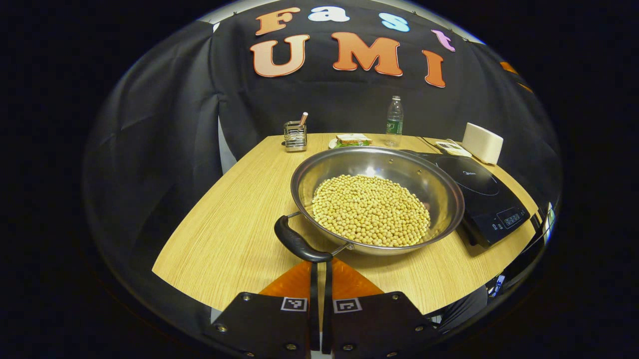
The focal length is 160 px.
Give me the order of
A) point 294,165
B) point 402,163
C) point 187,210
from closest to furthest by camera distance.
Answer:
point 402,163 < point 294,165 < point 187,210

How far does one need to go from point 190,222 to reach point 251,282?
18.9 cm

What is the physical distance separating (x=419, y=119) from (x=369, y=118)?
0.973 ft

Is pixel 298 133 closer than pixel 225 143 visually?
Yes

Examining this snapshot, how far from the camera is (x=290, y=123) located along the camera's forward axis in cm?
50.8

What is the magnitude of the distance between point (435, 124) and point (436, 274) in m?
0.915

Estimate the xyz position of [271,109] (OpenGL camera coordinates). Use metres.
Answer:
(-0.260, 0.446, -0.744)

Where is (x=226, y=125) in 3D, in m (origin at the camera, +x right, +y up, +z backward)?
(-0.496, 0.347, -0.695)

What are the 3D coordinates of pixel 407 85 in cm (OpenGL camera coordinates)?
(45.6, 57.8, -58.5)

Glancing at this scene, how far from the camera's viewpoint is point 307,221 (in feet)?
0.819

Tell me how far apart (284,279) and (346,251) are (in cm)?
12.0

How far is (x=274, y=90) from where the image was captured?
2.186ft

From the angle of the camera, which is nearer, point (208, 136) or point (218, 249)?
point (218, 249)

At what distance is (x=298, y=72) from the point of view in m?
0.593

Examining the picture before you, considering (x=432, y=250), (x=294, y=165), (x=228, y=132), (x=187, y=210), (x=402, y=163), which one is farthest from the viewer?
(x=228, y=132)

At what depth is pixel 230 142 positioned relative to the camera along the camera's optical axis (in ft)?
2.428

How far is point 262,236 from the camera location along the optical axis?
22.1 centimetres

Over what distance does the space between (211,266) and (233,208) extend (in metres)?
0.141

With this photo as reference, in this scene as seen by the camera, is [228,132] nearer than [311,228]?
No

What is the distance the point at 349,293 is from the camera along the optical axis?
0.266ft

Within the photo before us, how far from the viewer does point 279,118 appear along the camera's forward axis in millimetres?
779

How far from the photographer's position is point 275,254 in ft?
0.638

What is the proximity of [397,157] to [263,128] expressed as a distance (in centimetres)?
76.6
